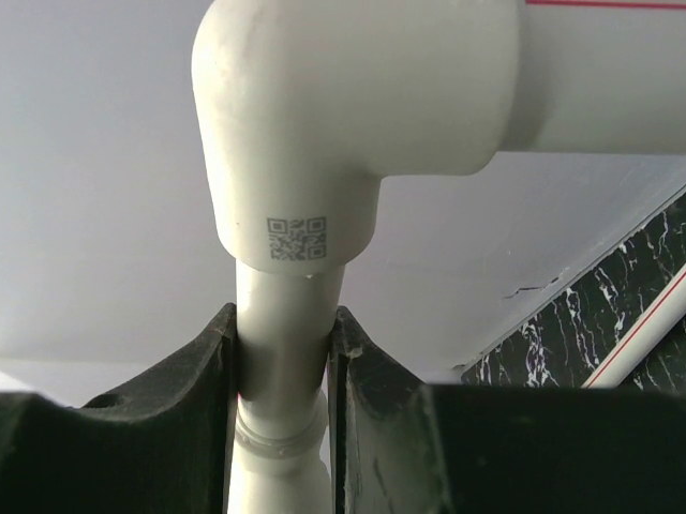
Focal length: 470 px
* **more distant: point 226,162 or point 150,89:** point 150,89
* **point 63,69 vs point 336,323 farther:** point 63,69
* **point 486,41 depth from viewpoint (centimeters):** 6.5
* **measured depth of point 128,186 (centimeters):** 46.3
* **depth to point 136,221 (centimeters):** 51.2
